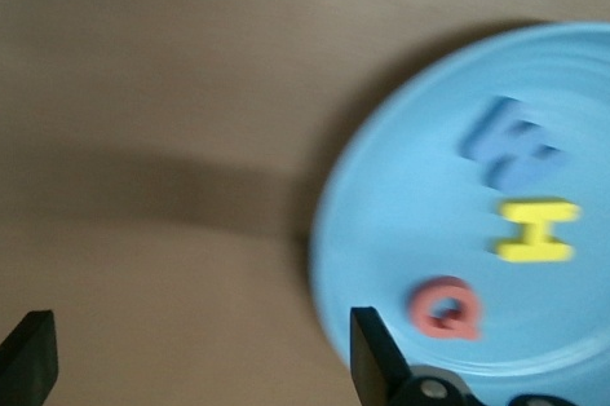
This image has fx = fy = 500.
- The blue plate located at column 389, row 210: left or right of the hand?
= right
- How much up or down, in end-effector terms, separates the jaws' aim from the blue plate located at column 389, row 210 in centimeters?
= up: 1.6
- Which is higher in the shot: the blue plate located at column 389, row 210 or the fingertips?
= the blue plate located at column 389, row 210
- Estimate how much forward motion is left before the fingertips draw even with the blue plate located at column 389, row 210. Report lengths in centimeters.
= 6.9
